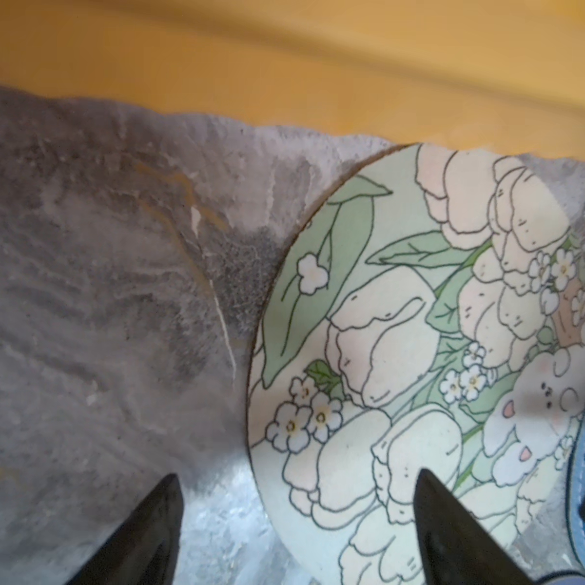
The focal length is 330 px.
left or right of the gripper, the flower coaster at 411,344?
right
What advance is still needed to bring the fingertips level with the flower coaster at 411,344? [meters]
approximately 0.043 meters
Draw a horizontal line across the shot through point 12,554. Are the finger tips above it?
yes
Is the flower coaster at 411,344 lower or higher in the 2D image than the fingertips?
higher
